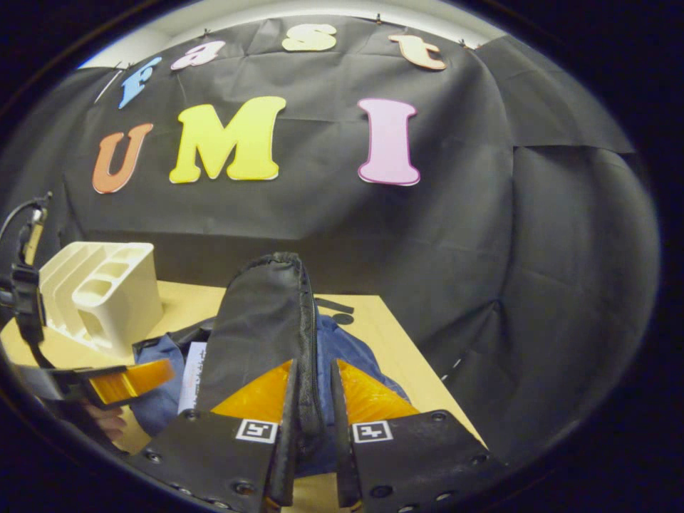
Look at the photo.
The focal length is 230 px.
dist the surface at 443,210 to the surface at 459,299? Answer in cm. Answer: 31.2
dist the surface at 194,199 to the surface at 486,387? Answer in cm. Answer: 117.0
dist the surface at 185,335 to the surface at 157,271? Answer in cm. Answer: 43.9
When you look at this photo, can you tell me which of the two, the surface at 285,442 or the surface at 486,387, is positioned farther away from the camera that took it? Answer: surface at 486,387
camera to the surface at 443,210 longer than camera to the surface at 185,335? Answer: yep
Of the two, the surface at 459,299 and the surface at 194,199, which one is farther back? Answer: surface at 459,299
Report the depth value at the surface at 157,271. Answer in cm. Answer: 58.9
